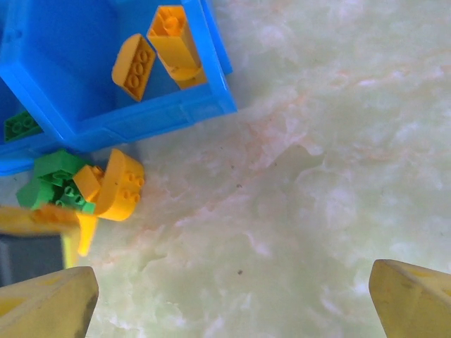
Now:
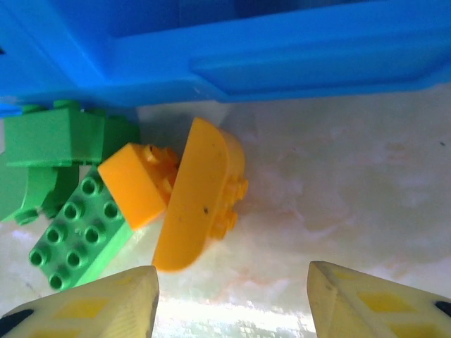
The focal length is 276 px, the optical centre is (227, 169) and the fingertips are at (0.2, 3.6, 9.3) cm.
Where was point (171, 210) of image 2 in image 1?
[102, 188]
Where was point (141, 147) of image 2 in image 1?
[92, 166]
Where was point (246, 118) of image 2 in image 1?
[144, 153]
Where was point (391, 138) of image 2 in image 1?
[202, 149]
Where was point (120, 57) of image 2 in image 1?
[80, 127]
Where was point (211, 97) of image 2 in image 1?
[121, 141]
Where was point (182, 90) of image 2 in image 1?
[105, 137]
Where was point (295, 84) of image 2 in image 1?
[149, 129]
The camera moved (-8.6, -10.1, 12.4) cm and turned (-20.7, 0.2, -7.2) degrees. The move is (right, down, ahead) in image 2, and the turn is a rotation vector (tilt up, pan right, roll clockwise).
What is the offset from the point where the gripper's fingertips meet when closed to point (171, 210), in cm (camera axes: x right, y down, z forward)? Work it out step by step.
In image 1: (102, 188)
Lens distortion: small
Corrected for the turn = (102, 188) rotated by (20.7, -0.2, 7.2) degrees = (99, 69)
Shift in y = 69 - 210 = -141 px
Pixels from centre = 69 - 169 = -100 px
Depth = (focal length × move down - pixels from centre × move ahead) / shift = (276 × (-10.1) - (-100) × 12.4) / (-141) = (-2787.6 - (-1240)) / (-141) = -1547.6 / (-141) = 11.0 cm
Right of the camera = (x - centre x) × depth / focal length = (171 - 227) × 11.0 / 276 = -2.2 cm
Down from the camera = (y - centre y) × depth / focal length = (210 - 169) × 11.0 / 276 = 1.6 cm
From the fingertips = (right, down, depth) - fingertips = (-2.2, 1.6, 11.0) - (0.2, 3.6, 9.3) = (-2.4, -2.0, 1.7) cm
Is that point where the fingertips would close? no
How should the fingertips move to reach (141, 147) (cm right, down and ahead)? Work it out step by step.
In image 1: (92, 166)
Lens distortion: small
Corrected for the turn = (92, 166) rotated by (20.7, -0.2, 7.2) degrees = (87, 42)
Shift in y = 42 - 147 = -105 px
Pixels from centre = 42 - 169 = -127 px
Depth = (focal length × move down - pixels from centre × move ahead) / shift = (276 × (-10.1) - (-127) × 12.4) / (-105) = (-2787.6 - (-1574.8)) / (-105) = -1212.8 / (-105) = 11.6 cm
Right of the camera = (x - centre x) × depth / focal length = (141 - 227) × 11.6 / 276 = -3.6 cm
Down from the camera = (y - centre y) × depth / focal length = (147 - 169) × 11.6 / 276 = -0.9 cm
From the fingertips = (right, down, depth) - fingertips = (-3.6, -0.9, 11.6) - (0.2, 3.6, 9.3) = (-3.8, -4.5, 2.3) cm
Is that point where the fingertips would close? no
